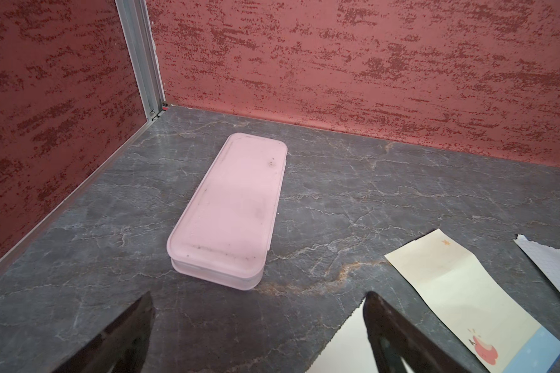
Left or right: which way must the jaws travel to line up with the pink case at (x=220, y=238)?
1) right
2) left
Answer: 2
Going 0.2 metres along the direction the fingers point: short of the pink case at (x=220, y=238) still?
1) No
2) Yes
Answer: 1
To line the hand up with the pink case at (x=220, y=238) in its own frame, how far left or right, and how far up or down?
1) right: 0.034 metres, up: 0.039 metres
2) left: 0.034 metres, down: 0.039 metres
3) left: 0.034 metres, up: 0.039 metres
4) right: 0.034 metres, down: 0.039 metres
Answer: 2
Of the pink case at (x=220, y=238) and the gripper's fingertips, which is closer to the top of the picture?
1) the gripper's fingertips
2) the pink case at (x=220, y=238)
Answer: 2
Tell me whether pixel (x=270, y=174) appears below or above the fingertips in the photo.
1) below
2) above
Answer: 2
